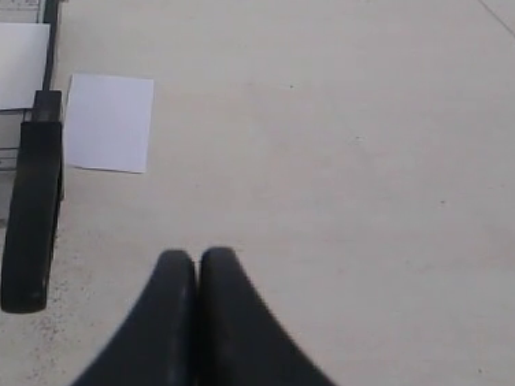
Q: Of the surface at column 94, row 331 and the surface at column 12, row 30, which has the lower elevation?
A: The surface at column 94, row 331.
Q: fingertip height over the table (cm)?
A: 17.7cm.
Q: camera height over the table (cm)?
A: 27.4cm.
